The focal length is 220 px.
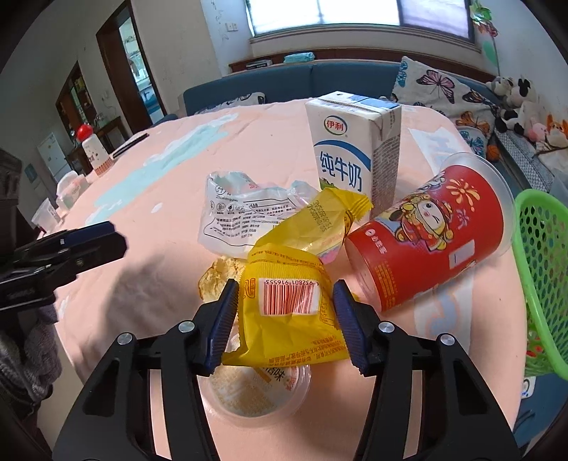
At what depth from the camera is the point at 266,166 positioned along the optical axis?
0.950 ft

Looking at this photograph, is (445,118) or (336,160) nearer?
(336,160)

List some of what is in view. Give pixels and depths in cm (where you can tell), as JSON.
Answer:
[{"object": "red cup", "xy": [433, 234], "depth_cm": 10.6}, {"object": "yellow wrapper", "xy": [289, 316], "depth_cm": 10.3}, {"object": "upright milk carton", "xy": [351, 153], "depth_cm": 14.5}, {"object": "clear plastic cup", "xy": [256, 394]}, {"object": "green mesh basket", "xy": [540, 270]}, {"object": "red-capped bottle", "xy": [89, 145]}]

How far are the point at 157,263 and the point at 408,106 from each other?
56.8cm

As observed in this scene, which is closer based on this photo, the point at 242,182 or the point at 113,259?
the point at 113,259

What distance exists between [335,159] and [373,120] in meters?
0.056

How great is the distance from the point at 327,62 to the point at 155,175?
3.754ft

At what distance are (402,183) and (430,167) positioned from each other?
0.065m

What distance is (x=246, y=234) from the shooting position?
0.553 ft

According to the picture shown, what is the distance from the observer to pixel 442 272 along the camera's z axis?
10.7cm

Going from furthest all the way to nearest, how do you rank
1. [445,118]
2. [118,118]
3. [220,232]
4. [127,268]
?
1. [118,118]
2. [445,118]
3. [127,268]
4. [220,232]

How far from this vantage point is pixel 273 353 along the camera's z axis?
0.091m

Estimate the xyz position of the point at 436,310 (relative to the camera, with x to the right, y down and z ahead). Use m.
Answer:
(0.112, 0.061, 0.126)

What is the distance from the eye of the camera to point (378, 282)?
11.0 centimetres

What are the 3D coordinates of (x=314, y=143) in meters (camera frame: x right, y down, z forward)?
(0.024, -0.071, 0.172)

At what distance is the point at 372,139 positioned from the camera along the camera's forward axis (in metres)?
0.122

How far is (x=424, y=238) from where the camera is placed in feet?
0.350

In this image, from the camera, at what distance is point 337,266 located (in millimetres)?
169
